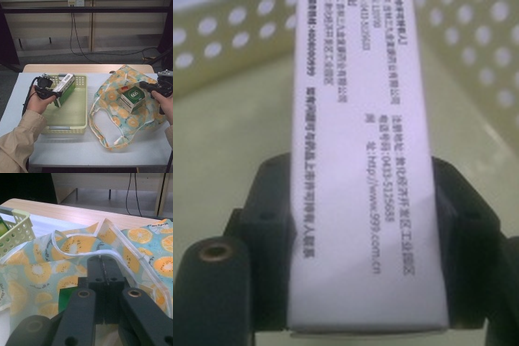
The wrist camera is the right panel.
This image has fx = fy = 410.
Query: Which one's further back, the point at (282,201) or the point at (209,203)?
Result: The point at (209,203) is more distant.
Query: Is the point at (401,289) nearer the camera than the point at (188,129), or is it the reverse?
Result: Going with the point at (401,289).
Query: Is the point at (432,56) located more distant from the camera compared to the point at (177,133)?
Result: yes
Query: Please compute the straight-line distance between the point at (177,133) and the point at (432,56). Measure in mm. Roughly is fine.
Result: About 148 mm.
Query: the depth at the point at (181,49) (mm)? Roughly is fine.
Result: Close to 182 mm.
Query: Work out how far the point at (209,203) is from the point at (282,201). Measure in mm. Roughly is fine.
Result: Estimated: 125 mm.
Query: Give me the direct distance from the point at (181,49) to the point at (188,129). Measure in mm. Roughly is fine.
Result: I'd say 39 mm.
